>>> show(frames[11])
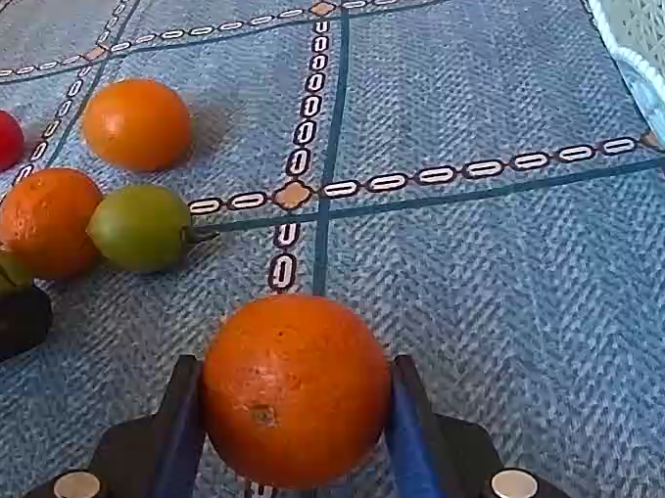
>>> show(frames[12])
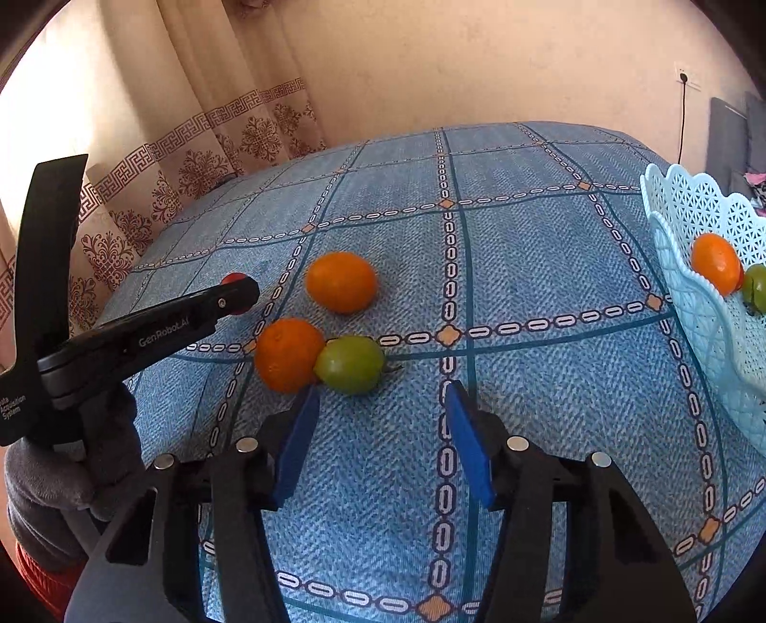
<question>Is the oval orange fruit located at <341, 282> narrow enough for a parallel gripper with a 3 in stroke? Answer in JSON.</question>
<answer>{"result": true}</answer>
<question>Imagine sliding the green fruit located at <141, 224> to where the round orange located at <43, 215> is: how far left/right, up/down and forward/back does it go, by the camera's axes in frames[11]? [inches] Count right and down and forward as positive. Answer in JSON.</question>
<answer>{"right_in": -1.3, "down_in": -0.1, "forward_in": 0.1}</answer>
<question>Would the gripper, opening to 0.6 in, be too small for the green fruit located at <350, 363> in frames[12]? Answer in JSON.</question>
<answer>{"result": true}</answer>
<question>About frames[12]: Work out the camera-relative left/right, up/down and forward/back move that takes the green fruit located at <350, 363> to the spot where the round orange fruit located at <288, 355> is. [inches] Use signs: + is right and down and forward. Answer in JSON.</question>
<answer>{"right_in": -1.2, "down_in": -0.1, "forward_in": 0.2}</answer>
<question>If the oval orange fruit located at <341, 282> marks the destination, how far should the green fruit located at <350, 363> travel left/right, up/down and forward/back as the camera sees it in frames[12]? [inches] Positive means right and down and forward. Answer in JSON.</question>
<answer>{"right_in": -0.3, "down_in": -1.5, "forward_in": 1.2}</answer>
